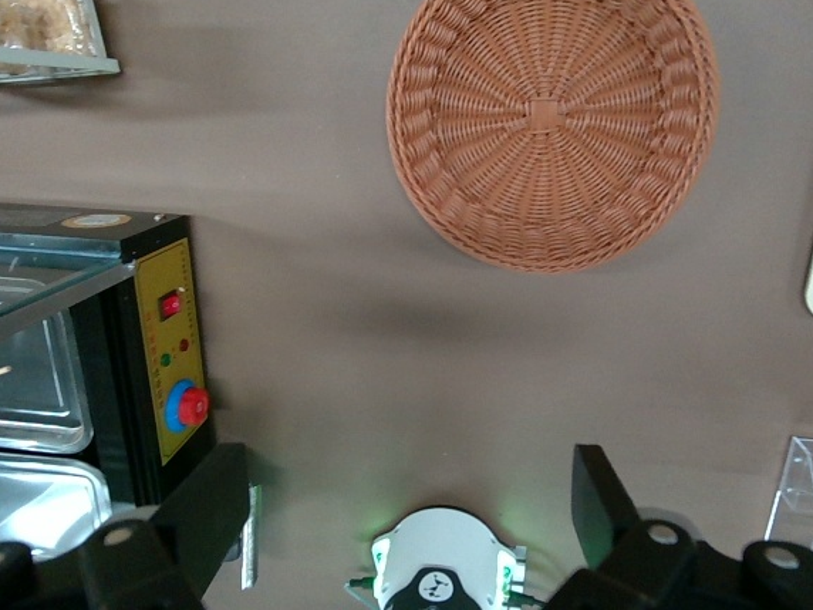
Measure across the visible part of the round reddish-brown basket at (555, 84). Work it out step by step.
Actual size ≈ 28.6 cm
Opposite edges: (408, 29), (695, 173)
Size in the image = √((695 − 408)² + (173 − 29)²) = 321 px
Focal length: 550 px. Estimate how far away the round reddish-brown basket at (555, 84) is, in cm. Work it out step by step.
Distance from the camera = focal length × actual size / size in the image = 550 × 28.6 / 321 = 49.0 cm
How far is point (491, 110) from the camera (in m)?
0.534
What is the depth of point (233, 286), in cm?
63.5
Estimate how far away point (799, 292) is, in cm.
57.5
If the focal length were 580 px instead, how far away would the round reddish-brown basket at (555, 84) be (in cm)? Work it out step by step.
Distance from the camera = focal length × actual size / size in the image = 580 × 28.6 / 321 = 51.7 cm
